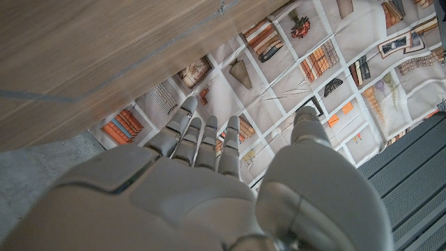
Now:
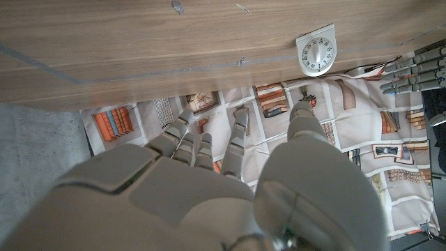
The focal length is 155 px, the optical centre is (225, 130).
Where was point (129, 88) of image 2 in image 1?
[123, 87]
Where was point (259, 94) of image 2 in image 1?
[249, 40]
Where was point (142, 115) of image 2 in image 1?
[145, 110]
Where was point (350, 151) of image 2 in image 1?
[356, 62]
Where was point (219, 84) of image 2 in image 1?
[205, 47]
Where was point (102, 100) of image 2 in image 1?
[103, 111]
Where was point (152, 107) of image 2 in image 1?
[150, 98]
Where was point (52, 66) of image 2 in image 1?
[46, 92]
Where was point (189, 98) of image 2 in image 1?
[181, 74]
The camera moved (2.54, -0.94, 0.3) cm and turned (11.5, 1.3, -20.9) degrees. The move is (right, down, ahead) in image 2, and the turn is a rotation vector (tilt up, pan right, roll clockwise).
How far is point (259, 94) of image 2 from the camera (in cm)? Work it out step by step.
Same point in image 1: (249, 40)
Lens distortion: small, but non-square pixels can throw off triangulation
Estimated depth ≈ 72.2 cm
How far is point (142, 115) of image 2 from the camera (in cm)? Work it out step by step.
Same point in image 1: (145, 110)
Lens distortion: small
With the camera's turn undone = (145, 110) rotated by (-11.5, -1.3, 20.9) degrees = (149, 113)
Disparity in x = 149 − 142 = 7 px, too small to triangulate
Estimated depth ≈ 66.4 cm
